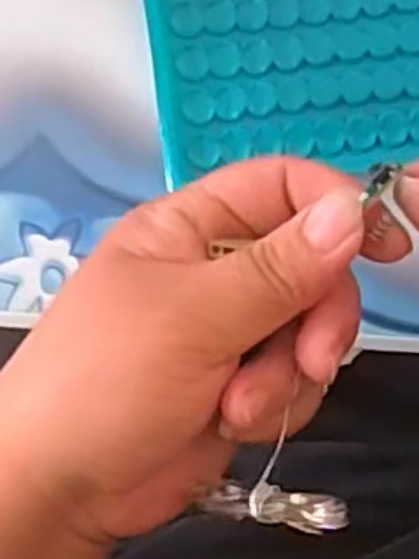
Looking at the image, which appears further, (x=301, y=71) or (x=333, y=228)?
(x=301, y=71)

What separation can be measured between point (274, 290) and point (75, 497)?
0.073m

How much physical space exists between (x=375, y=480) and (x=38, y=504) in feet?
0.484

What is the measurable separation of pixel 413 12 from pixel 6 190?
6.30 inches

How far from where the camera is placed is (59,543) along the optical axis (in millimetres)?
238

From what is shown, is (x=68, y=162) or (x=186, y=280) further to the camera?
(x=68, y=162)

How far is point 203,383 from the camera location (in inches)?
8.87

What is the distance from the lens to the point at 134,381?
22.0 cm

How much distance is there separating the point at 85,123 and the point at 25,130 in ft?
0.073

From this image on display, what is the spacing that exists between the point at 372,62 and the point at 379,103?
0.048ft

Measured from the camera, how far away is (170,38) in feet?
1.053

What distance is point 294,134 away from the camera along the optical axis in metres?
0.320

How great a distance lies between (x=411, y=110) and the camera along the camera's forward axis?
318mm

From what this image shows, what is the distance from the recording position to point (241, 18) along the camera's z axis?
31.9 cm

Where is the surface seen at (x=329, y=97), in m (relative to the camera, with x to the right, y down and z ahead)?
(0.043, -0.066, 0.319)

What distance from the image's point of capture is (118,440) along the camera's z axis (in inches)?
8.74

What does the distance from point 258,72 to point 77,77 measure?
0.064 metres

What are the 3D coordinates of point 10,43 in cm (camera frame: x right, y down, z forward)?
(-7.0, -8.4, 32.2)

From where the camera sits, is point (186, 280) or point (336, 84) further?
point (336, 84)

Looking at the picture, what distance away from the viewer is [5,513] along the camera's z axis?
0.743 ft

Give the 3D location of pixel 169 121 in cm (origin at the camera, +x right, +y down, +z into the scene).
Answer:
(-1.4, -5.5, 31.6)
